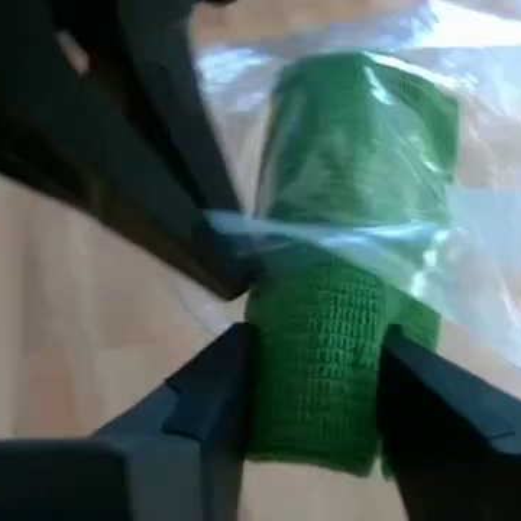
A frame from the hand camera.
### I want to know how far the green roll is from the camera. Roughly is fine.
Its depth is about 10cm.

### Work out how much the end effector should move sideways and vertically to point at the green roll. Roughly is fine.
1cm to the right and 5cm up, roughly.

